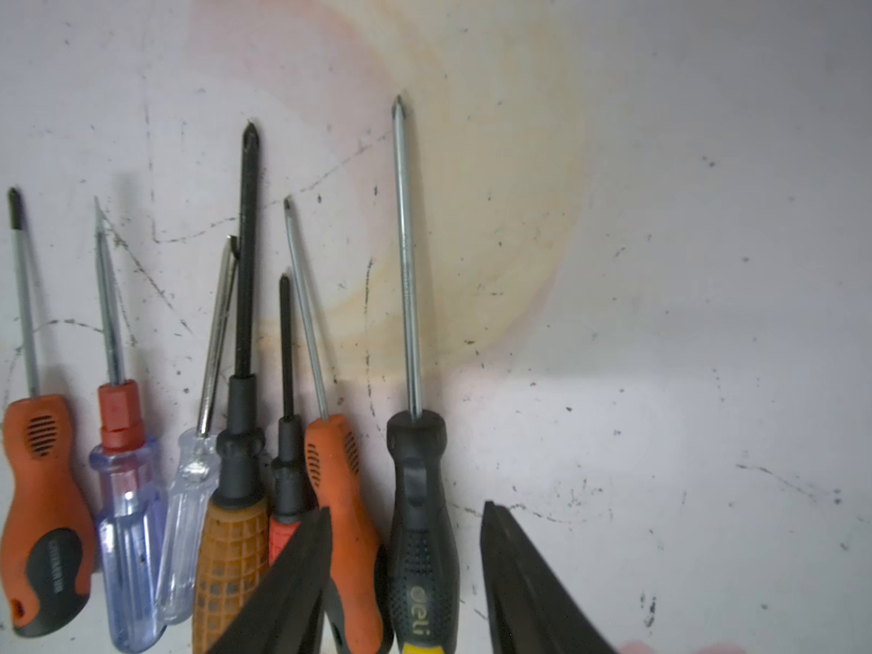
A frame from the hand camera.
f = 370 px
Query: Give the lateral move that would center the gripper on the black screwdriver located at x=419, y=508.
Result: right 0.5 centimetres
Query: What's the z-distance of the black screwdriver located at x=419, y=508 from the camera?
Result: 12.3 centimetres
